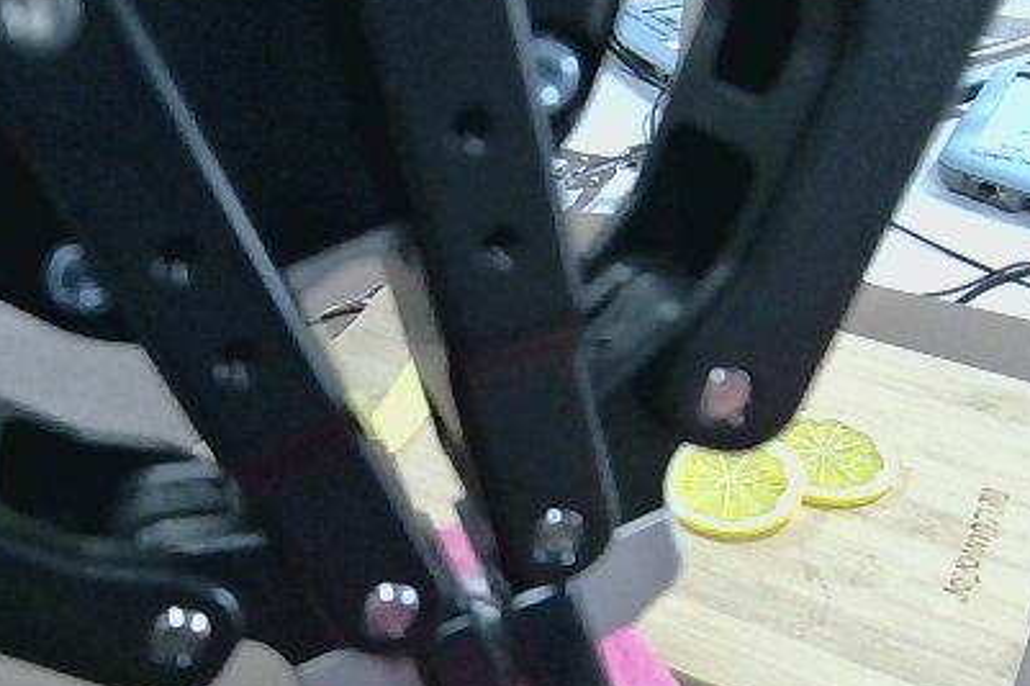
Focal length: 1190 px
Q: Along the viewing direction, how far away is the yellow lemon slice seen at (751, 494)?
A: 475 mm
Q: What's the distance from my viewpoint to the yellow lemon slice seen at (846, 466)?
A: 487 mm
